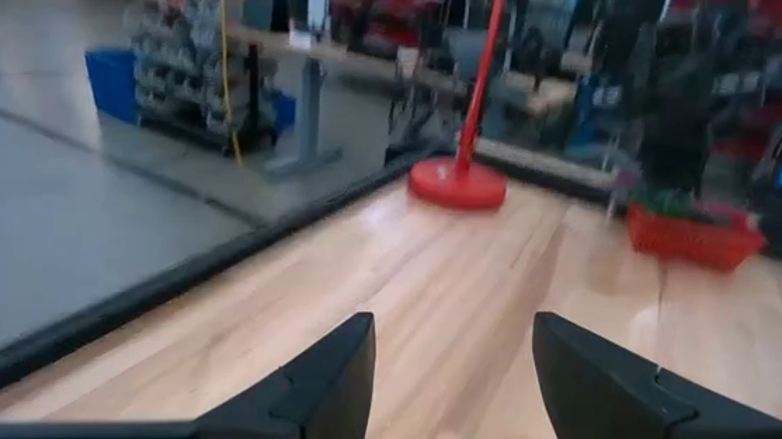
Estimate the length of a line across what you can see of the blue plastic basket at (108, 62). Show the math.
True size ≈ 46.7 cm
Edges: (109, 49), (114, 117)
Apparent size = √((114 - 109)² + (117 - 49)²) = 68 px
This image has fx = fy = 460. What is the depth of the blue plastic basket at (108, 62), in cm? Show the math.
Distance = focal length × true size / apparent size = 460 × 46.7 / 68 = 315.9 cm
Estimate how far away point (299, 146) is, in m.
3.129
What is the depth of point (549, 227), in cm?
62.8
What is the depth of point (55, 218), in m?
2.048
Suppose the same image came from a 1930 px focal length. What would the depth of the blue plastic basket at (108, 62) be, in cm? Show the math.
Distance = focal length × true size / apparent size = 1930 × 46.7 / 68 = 1325.5 cm
